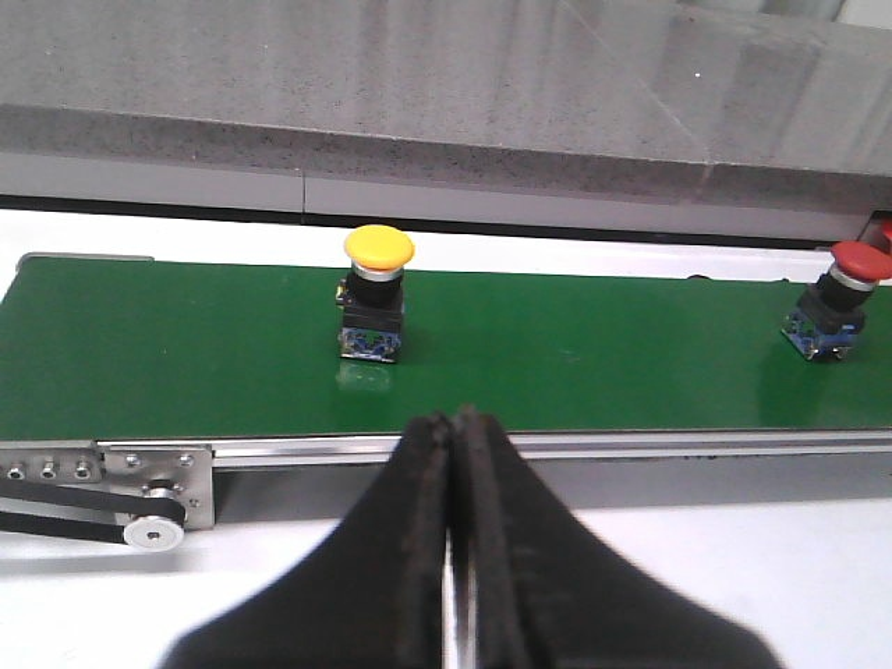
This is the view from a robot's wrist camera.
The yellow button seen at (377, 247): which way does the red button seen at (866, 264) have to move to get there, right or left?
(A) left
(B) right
(A) left

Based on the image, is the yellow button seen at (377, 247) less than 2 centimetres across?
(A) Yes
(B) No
(B) No

